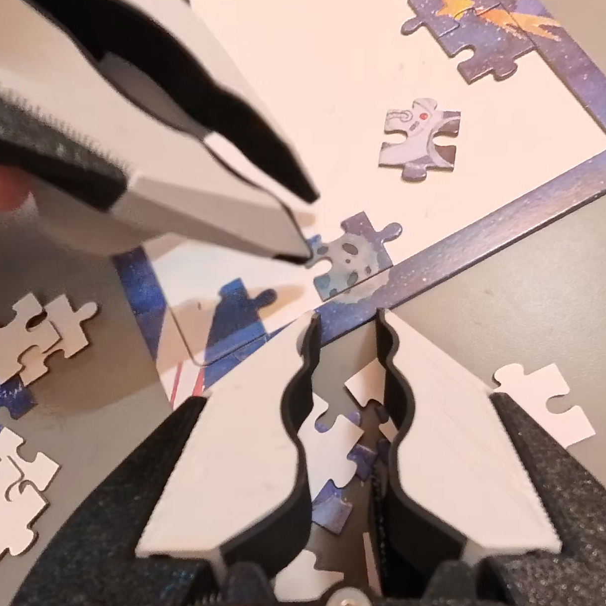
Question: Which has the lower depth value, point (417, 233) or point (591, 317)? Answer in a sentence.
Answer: When point (417, 233) and point (591, 317) are compared by distance to the camera, the closer is point (591, 317).

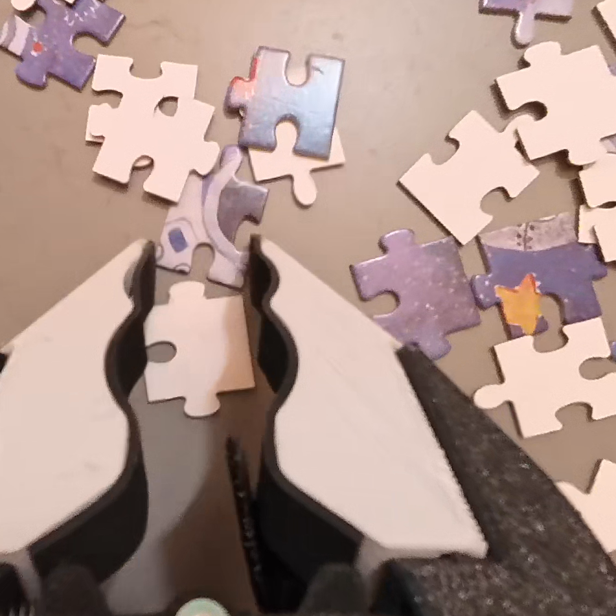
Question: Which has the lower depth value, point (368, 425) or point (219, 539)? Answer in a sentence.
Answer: When point (368, 425) and point (219, 539) are compared by distance to the camera, the closer is point (368, 425).

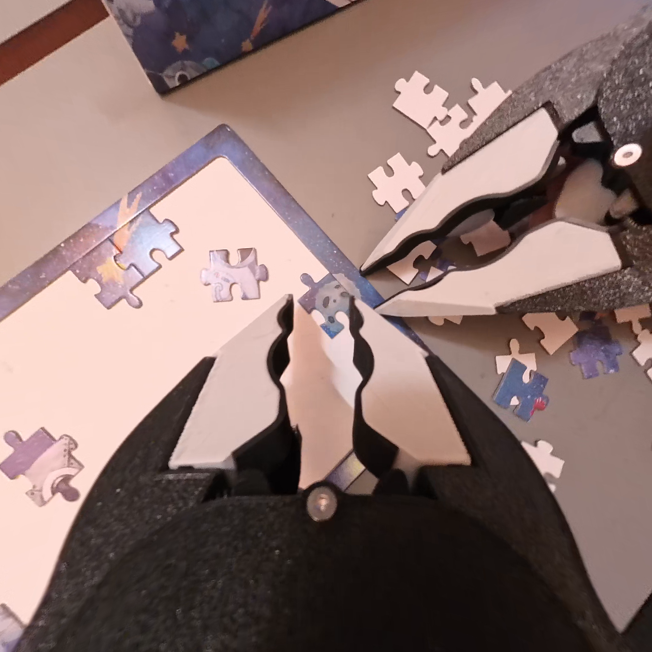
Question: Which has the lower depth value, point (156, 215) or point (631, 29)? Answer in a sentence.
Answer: When point (156, 215) and point (631, 29) are compared by distance to the camera, the closer is point (631, 29).

